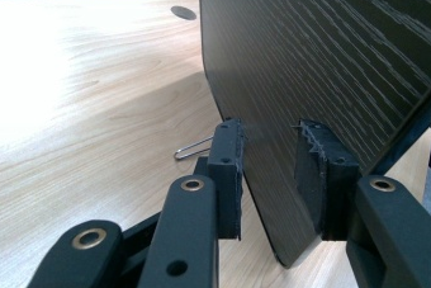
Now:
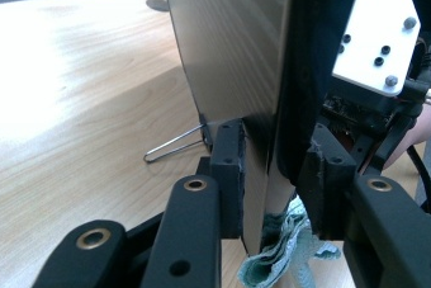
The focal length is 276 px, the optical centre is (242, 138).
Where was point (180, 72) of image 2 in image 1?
[203, 78]
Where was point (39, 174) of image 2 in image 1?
[75, 162]
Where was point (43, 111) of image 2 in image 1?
[77, 102]
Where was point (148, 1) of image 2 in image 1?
[173, 9]
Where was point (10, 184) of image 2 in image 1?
[48, 169]
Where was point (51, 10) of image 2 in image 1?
[83, 8]
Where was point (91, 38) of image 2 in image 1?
[121, 38]
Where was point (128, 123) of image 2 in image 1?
[157, 121]
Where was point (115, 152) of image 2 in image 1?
[146, 148]
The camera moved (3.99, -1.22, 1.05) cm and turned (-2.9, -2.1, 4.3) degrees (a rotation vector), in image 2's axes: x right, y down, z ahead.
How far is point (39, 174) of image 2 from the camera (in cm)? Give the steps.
Same point in image 1: (75, 162)
Lens distortion: small
With the camera's turn undone = (75, 162) rotated by (2.9, 2.1, -4.3) degrees = (91, 159)
Shift in x = 91 - 39 = 52 px
Pixels from centre = 91 - 242 = -151 px
Depth = (focal length * move right - pixels from centre * move ahead) / shift = (276 * 3.99 - (-151) * 1.05) / 52 = (1101.24 - (-158.55)) / 52 = 1259.79 / 52 = 24.2 cm
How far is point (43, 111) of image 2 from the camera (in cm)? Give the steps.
Same point in image 1: (77, 102)
Lens distortion: small
With the camera's turn undone = (77, 102) rotated by (2.9, 2.1, -4.3) degrees = (87, 101)
Shift in x = 87 - 43 = 44 px
Pixels from centre = 87 - 242 = -155 px
Depth = (focal length * move right - pixels from centre * move ahead) / shift = (276 * 3.99 - (-155) * 1.05) / 44 = (1101.24 - (-162.75)) / 44 = 1263.99 / 44 = 28.7 cm
